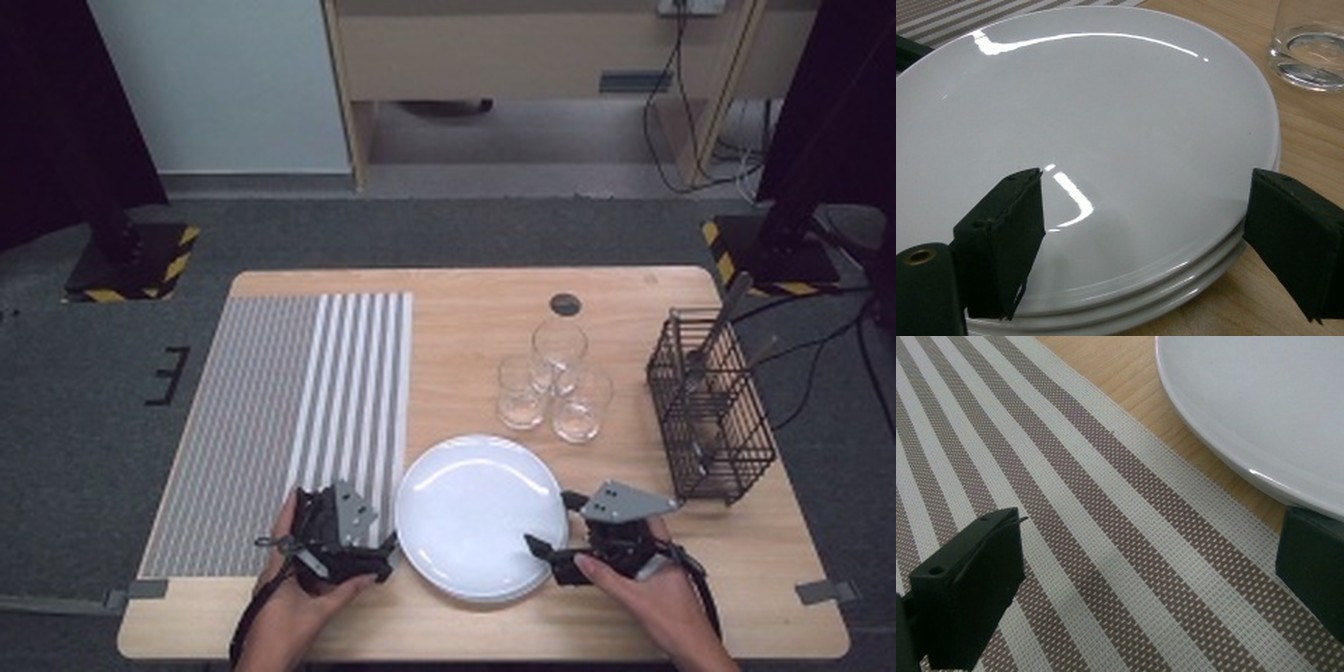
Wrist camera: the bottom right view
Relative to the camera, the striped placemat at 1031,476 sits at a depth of 0.155 m.
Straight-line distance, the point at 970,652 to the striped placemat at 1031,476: 0.100 m.
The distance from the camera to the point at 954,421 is 0.195 m.
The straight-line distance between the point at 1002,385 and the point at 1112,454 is 0.107 m.
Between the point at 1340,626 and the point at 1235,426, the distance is 0.073 m.
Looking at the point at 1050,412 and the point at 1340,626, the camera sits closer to the point at 1340,626.
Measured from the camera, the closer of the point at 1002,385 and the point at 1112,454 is the point at 1112,454.
